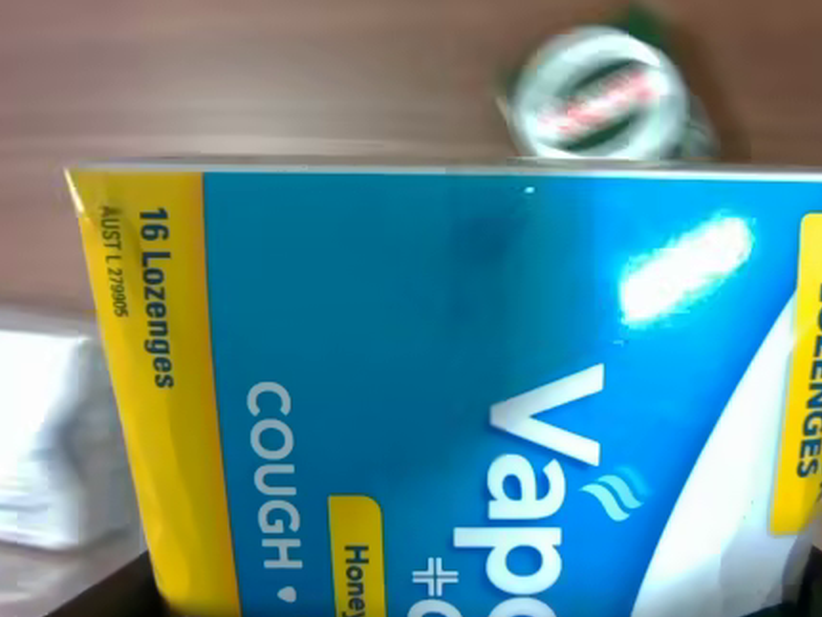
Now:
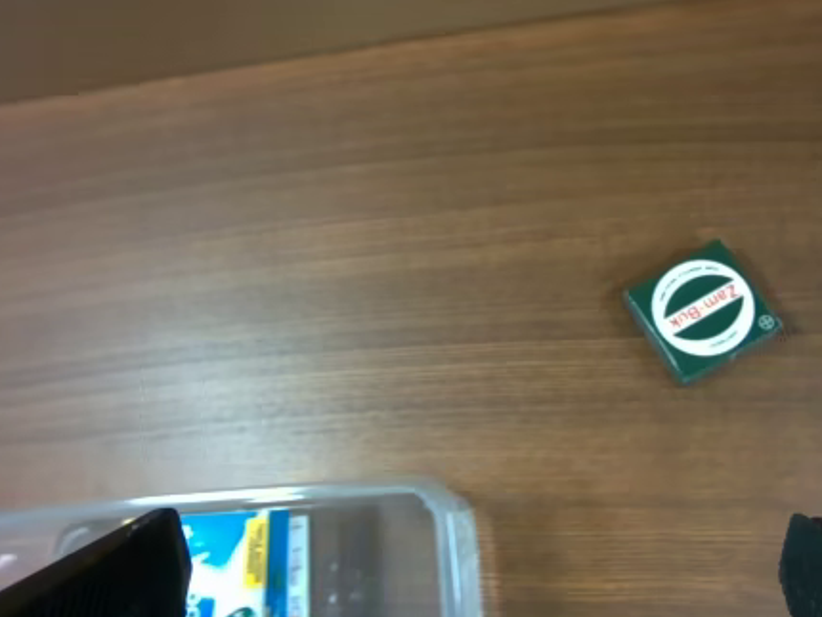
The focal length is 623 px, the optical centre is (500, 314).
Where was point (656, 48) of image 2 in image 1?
out of view
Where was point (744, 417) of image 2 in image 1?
hidden
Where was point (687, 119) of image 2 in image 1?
out of view
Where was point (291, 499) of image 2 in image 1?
hidden
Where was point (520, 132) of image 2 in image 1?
out of view
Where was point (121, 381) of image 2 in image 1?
out of view
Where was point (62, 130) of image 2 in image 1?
out of view
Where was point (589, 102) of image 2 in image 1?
out of view
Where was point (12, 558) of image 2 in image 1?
out of view
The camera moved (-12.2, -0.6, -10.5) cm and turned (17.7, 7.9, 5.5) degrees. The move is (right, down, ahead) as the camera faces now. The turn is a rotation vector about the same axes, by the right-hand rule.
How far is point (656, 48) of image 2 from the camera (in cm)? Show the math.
Match in image 1: out of view, so can't triangulate
Estimated depth ≈ 42.9 cm
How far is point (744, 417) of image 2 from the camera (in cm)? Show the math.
Match in image 1: hidden, so can't triangulate
Estimated depth ≈ 36.1 cm
